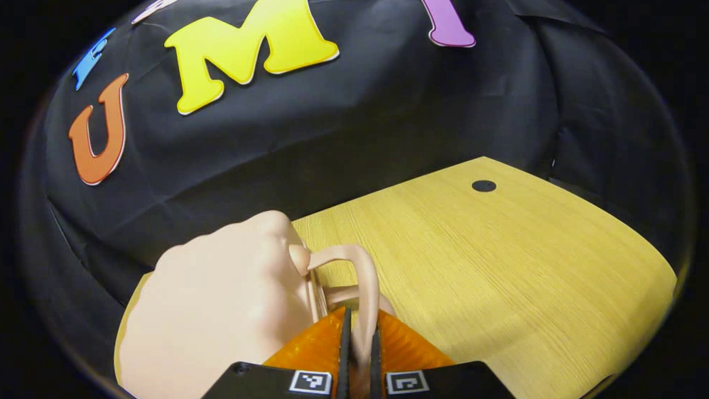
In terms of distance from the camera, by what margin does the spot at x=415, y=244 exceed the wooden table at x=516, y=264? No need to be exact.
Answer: Close to 104 mm.
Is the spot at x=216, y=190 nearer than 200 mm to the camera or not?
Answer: nope
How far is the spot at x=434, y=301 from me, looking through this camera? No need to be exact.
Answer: That's 237 mm.
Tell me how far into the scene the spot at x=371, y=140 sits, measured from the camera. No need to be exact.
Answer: About 422 mm from the camera.
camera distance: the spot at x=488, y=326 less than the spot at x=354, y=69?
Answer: yep
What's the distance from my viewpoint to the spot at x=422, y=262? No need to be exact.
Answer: It's roughly 307 mm from the lens.
